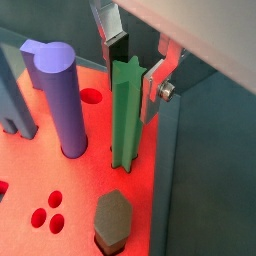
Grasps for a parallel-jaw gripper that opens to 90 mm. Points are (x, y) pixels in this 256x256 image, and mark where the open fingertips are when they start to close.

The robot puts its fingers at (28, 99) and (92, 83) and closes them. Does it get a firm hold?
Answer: Yes

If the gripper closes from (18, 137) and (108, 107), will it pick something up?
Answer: No

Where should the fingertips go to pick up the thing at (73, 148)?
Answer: [[31, 99], [89, 85]]

